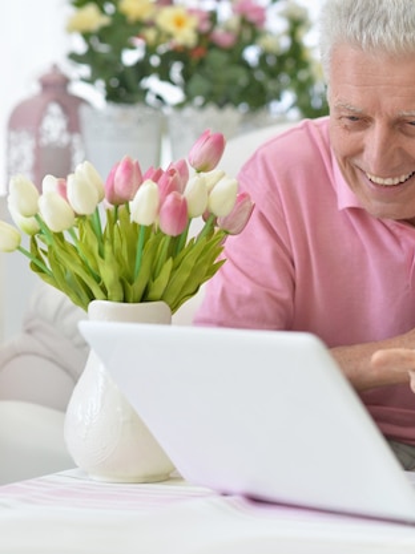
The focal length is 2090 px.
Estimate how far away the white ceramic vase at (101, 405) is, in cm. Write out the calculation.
Endpoints: (116, 302), (118, 481)
Physical span ≈ 18.2 cm
Span in pixels = √((118 - 116)² + (481 - 302)²) = 179 px
Depth = focal length · physical span / span in pixels = 2090 · 18.2 / 179 = 212.5 cm
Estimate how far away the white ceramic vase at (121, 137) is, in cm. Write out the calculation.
Endpoints: (82, 141), (161, 141)
Physical span ≈ 13.2 cm
Span in pixels = 161 - 82 = 79 px
Depth = focal length · physical span / span in pixels = 2090 · 13.2 / 79 = 349.2 cm
